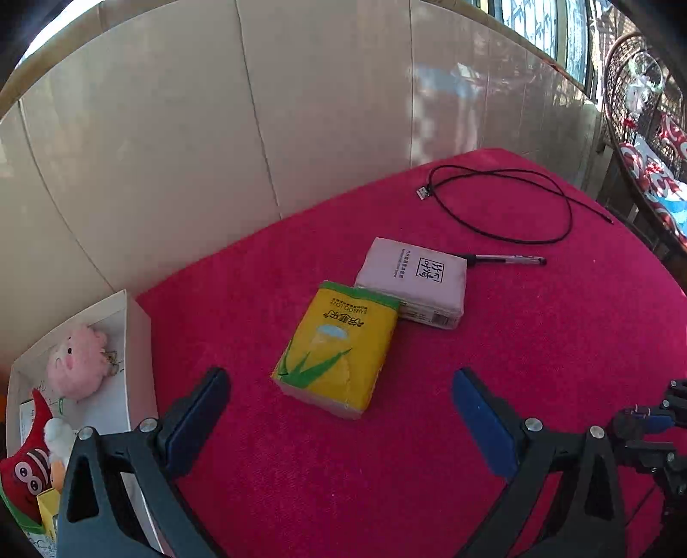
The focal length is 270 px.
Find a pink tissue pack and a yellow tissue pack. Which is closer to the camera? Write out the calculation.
Pink tissue pack: pixel (414, 284), depth ≈ 16.4 cm
Yellow tissue pack: pixel (337, 347), depth ≈ 13.9 cm
Comparison: 13.9 < 16.4
Closer to the camera: yellow tissue pack
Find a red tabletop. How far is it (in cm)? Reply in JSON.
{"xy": [537, 343], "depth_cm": 15.5}
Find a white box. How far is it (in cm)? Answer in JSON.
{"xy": [139, 339], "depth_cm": 15.8}
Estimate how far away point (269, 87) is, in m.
0.173
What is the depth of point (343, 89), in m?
0.208
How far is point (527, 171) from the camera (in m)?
0.307
